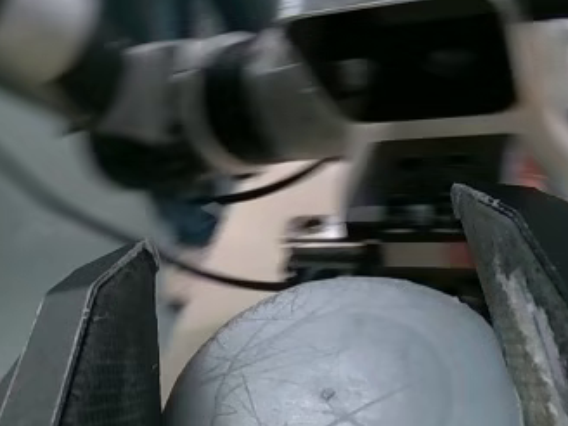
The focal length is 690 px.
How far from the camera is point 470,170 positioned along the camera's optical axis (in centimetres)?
15.4

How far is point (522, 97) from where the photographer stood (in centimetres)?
13.8

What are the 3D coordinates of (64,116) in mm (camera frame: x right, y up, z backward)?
(-104, 46, -320)

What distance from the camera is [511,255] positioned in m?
0.08

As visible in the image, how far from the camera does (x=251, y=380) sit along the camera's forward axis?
9.1 centimetres

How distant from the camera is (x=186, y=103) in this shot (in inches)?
12.25

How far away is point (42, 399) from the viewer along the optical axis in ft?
0.22

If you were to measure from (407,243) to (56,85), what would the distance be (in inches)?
8.35

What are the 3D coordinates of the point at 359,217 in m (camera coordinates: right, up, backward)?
(0.017, -0.001, -0.156)

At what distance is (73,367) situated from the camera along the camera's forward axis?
0.07 metres

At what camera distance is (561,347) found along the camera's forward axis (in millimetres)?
69

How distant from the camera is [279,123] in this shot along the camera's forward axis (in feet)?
0.96

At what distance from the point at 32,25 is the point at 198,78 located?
0.07m

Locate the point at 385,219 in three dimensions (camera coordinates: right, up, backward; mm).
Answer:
(22, -1, -153)

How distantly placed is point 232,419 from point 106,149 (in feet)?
0.88

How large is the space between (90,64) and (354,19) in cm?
21.2

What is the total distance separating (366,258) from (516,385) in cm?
7.1

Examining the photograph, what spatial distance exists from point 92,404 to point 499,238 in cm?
5.3
